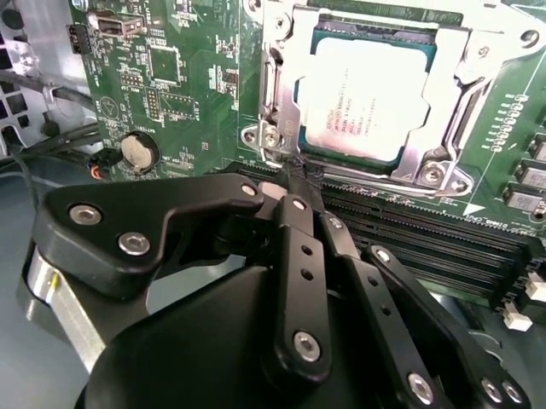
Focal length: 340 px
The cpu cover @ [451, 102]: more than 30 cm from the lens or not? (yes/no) no
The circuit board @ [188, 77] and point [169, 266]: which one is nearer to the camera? Closer: point [169, 266]
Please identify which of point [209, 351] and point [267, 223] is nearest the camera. Point [209, 351] is in front.
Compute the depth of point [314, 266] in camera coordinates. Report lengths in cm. It's 8.6 cm away.
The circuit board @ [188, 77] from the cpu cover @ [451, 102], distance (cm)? Somewhere around 11.1 cm.
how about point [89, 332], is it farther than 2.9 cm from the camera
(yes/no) yes
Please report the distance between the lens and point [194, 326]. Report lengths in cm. Point [194, 326] sits about 6.4 cm away.
